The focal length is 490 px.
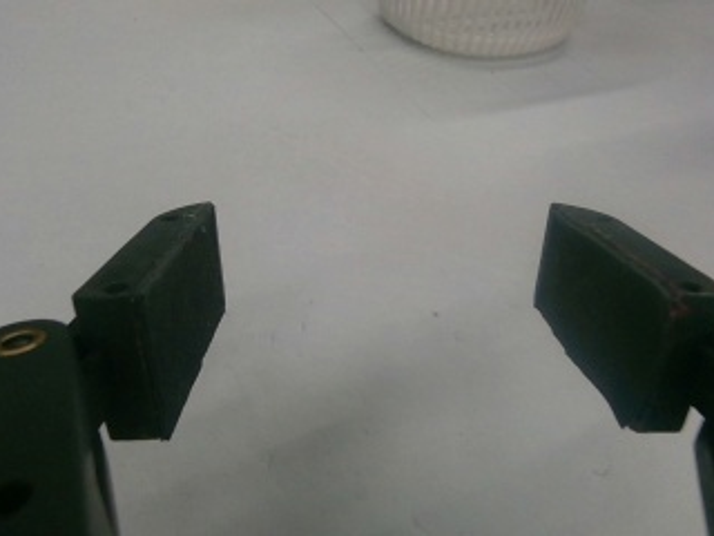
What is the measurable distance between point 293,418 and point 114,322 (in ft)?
0.224

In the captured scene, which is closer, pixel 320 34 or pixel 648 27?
pixel 320 34

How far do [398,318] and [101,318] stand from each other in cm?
9.7

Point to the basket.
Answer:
[476,23]

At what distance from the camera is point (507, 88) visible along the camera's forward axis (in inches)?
10.18

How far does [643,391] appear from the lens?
0.079 meters

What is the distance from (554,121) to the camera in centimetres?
24.1

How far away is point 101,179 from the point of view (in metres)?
0.183

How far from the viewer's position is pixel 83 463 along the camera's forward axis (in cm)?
5.3

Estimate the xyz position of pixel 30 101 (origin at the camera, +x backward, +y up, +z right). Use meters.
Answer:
(-0.211, 0.073, -0.143)

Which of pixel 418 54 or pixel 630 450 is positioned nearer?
pixel 630 450

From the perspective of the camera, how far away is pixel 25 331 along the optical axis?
0.239ft

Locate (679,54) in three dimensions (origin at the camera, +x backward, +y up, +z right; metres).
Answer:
(-0.310, 0.138, 0.208)

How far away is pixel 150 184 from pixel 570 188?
171 millimetres

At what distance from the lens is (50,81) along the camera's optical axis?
0.222 metres

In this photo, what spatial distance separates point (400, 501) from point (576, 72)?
0.857ft

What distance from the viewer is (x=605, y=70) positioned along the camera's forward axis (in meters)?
0.284

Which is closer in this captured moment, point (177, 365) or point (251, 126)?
point (177, 365)
